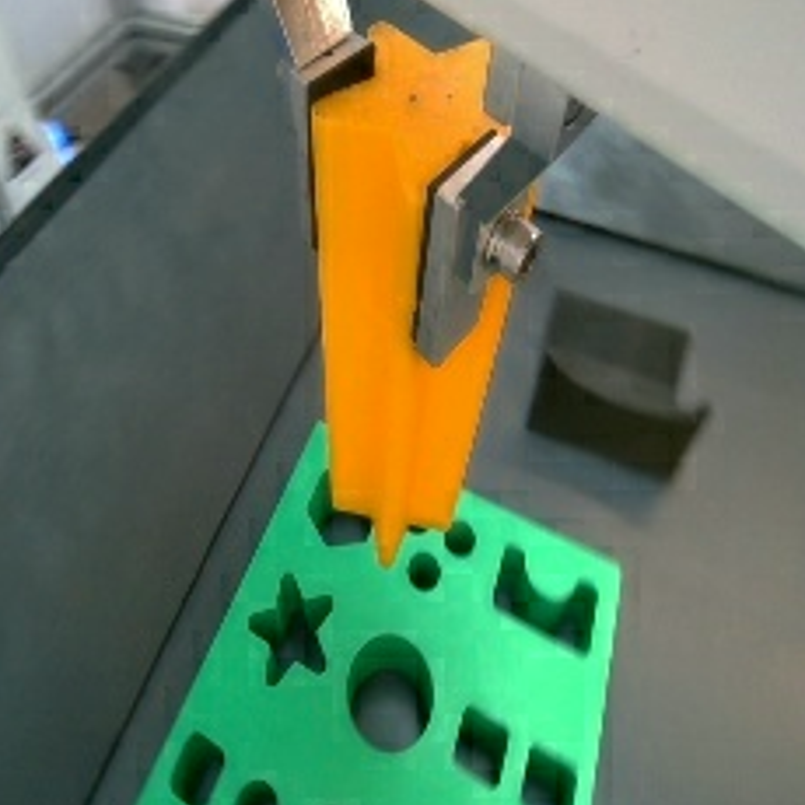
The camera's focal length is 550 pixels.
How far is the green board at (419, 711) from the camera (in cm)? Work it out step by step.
True span ≈ 23.1 cm
Opposite edges: (224, 622), (593, 790)
Apparent span = √((593 - 224)² + (790 - 622)²) = 405 px
Distance from the camera = focal length · true span / apparent span = 550 · 23.1 / 405 = 31.4 cm
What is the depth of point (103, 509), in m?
0.383
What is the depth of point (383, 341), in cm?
15.6
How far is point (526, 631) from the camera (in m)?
0.346
